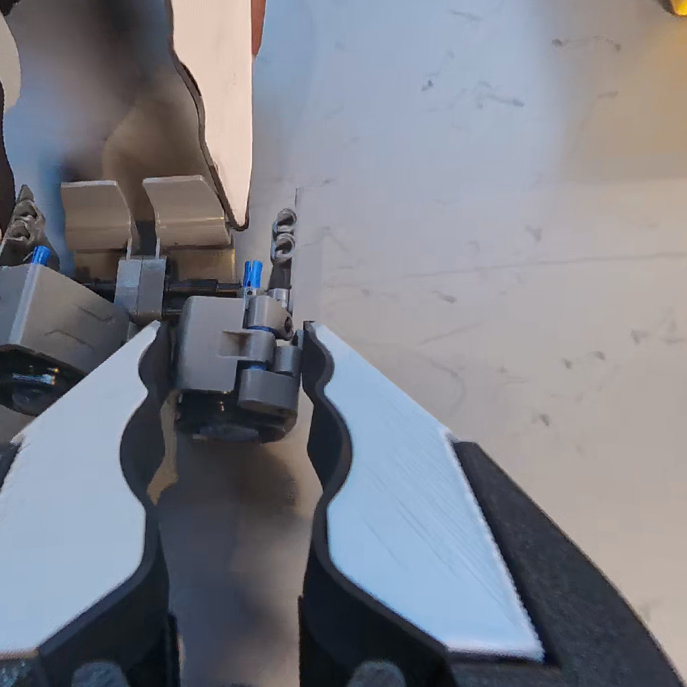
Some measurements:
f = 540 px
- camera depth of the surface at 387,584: 70 mm.
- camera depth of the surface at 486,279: 192 mm.
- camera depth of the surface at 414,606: 68 mm.
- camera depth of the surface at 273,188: 199 mm.
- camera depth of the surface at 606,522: 168 mm.
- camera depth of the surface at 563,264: 197 mm.
